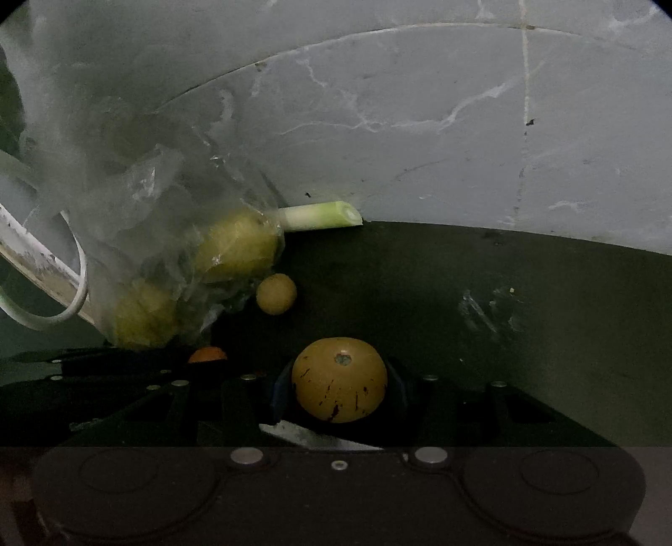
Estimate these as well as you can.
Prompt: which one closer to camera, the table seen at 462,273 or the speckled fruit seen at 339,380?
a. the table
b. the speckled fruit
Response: b.

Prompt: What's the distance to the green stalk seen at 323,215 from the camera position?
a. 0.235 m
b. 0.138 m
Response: a.

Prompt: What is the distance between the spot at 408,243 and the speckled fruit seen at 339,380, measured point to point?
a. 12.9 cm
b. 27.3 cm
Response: a.

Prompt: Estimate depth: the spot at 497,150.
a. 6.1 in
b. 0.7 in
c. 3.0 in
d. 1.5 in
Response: a.

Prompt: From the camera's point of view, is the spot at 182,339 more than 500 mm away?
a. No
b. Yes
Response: a.

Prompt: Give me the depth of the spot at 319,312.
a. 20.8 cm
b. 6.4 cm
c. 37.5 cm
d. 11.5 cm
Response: a.

